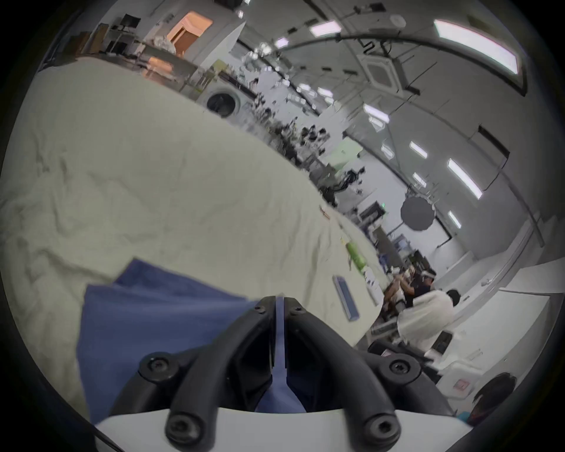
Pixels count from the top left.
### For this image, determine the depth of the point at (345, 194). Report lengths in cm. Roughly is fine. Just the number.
477

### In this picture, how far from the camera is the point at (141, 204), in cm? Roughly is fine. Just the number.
18

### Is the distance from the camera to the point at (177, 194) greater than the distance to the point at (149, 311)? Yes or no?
Yes

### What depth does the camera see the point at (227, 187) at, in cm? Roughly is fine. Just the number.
39

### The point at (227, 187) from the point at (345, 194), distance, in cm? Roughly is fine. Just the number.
491

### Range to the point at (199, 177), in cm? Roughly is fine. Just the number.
33

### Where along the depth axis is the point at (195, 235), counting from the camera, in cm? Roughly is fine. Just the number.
24

